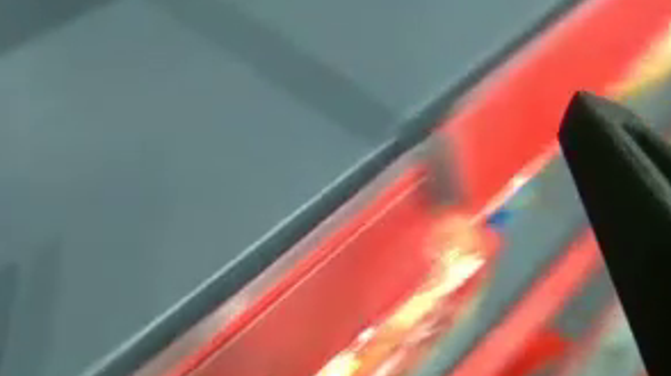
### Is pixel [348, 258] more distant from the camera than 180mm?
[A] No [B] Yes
[B]

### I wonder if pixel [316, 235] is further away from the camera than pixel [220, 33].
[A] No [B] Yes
[A]

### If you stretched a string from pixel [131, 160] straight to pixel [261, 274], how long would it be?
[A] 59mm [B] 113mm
[A]

